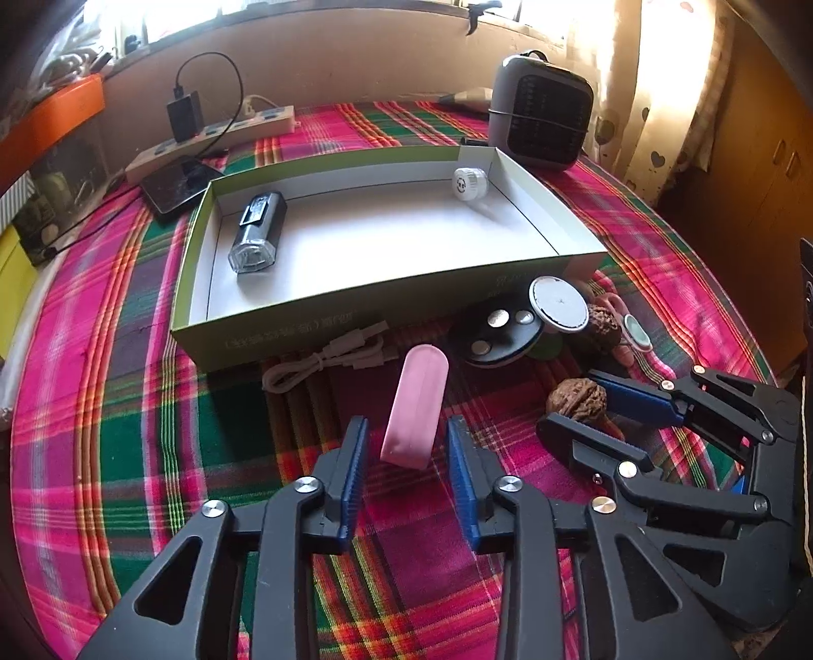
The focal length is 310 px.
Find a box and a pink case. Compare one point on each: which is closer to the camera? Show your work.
Box: pixel (379, 239), depth ≈ 19.3 cm
Pink case: pixel (419, 395), depth ≈ 11.4 cm
Depths: 11.4 < 19.3
Answer: pink case
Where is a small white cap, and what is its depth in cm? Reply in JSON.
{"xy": [470, 182], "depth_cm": 20.8}
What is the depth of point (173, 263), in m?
0.175
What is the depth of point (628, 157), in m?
0.591
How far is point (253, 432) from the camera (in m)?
0.122
